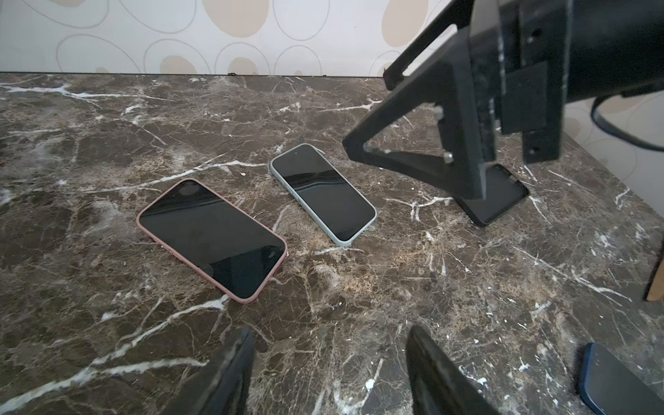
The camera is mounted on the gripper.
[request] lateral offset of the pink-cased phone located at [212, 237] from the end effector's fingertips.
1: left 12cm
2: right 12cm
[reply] 1
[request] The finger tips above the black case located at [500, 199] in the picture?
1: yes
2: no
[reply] 2
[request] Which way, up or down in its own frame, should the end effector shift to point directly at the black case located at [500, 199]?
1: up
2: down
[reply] 2
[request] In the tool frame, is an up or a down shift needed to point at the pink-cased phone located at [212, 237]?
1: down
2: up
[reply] 1
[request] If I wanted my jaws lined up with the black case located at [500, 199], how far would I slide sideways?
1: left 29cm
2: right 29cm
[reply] 2
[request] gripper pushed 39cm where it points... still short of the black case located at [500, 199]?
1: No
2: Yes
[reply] 1
